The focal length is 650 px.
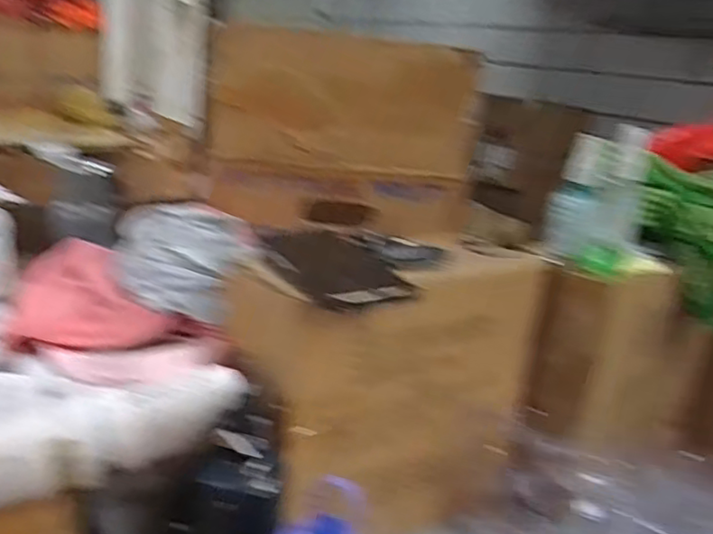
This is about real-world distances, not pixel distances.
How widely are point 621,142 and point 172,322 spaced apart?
0.453m

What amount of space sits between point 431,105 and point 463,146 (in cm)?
6.4

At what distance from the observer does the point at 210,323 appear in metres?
0.606

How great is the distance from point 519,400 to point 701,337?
0.272m

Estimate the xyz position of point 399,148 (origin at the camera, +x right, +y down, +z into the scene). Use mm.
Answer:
(52, -145, 797)

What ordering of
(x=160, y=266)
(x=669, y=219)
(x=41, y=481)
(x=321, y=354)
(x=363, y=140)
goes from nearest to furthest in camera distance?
(x=41, y=481) < (x=321, y=354) < (x=160, y=266) < (x=669, y=219) < (x=363, y=140)

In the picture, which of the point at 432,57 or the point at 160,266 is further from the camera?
the point at 432,57

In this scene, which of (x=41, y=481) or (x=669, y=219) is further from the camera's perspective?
(x=669, y=219)

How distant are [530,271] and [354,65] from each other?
1.036ft

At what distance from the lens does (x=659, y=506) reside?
1.858 feet

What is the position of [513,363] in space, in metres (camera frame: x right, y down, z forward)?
(0.155, 0.096, 0.646)

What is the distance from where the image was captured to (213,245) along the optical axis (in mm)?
631

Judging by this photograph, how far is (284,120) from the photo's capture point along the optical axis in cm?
77.1

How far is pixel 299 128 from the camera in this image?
2.555 ft

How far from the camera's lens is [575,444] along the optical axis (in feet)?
2.206

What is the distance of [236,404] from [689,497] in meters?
0.440

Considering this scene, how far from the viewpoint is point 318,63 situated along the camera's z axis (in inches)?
29.33

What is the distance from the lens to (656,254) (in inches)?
28.48

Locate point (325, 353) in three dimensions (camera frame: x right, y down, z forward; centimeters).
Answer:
(-2.5, 6.8, 51.8)

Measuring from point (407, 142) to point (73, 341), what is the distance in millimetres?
438

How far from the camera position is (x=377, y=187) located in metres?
0.817

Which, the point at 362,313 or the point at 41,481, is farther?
the point at 362,313

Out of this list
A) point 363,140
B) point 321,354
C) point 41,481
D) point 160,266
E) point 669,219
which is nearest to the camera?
point 41,481
